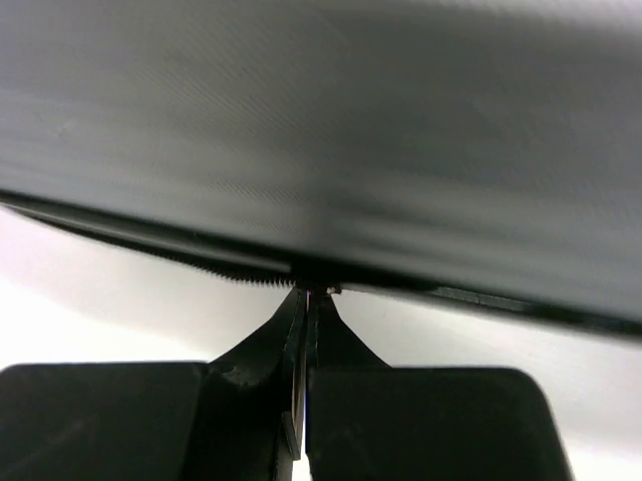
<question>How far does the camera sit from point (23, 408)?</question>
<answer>Approximately 32 millimetres.</answer>
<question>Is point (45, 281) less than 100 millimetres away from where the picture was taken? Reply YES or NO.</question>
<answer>NO</answer>
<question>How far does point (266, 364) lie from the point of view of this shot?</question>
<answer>78 millimetres.</answer>
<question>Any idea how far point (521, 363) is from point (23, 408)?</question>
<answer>roughly 253 millimetres</answer>
